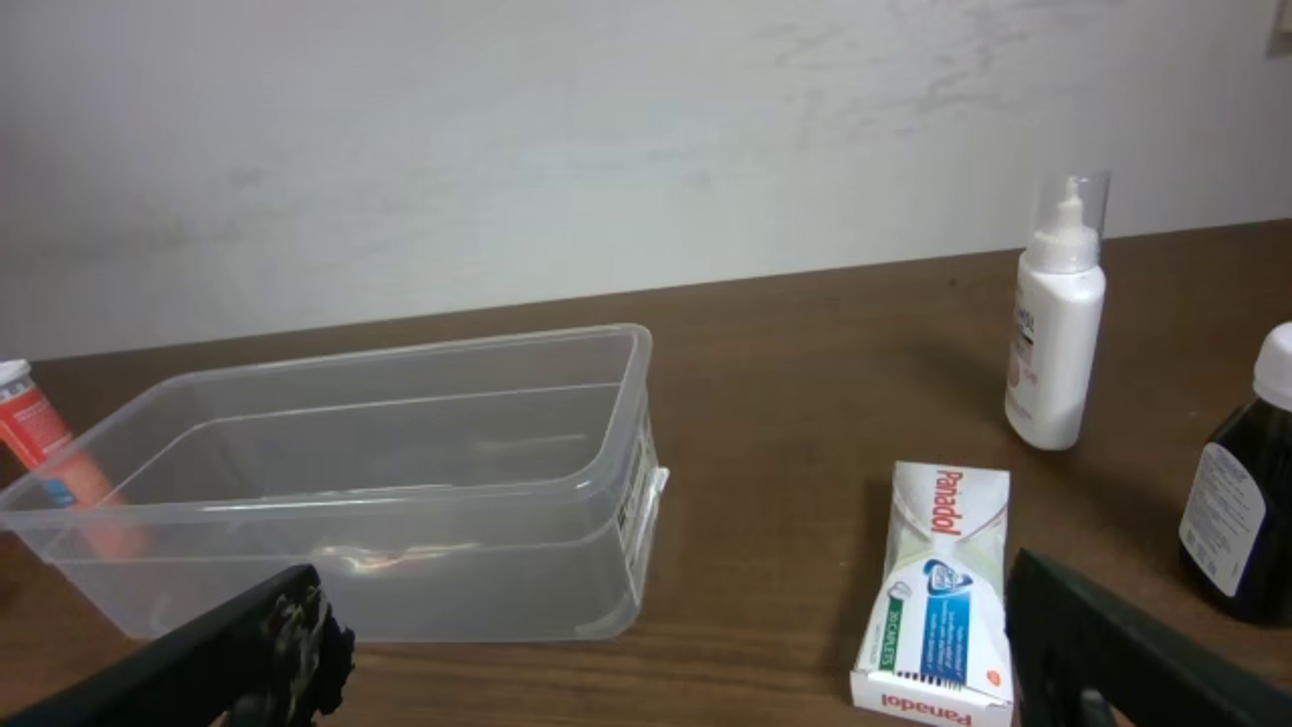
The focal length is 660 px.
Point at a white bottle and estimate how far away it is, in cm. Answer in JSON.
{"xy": [1056, 314], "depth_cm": 30.5}
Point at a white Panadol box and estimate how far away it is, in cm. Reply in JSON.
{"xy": [935, 586], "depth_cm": 24.7}
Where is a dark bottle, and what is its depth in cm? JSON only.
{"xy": [1242, 503], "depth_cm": 23.1}
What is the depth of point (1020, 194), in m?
0.56
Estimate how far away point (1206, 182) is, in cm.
52.9
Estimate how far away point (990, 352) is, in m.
0.43
